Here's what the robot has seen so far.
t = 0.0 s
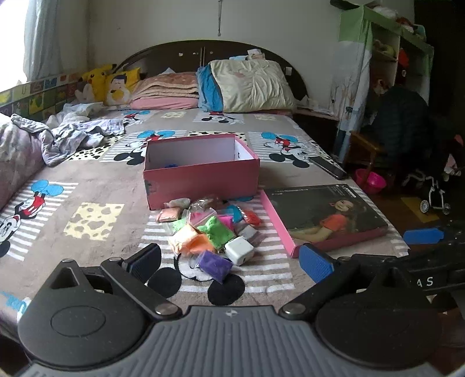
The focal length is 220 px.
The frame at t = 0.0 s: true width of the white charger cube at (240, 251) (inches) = 2
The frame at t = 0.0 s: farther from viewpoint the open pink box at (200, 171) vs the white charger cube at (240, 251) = open pink box
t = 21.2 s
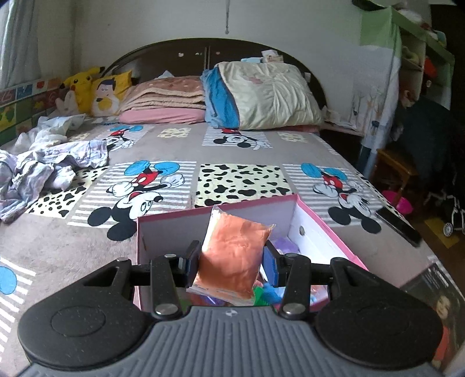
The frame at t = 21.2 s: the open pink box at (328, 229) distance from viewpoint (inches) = 12
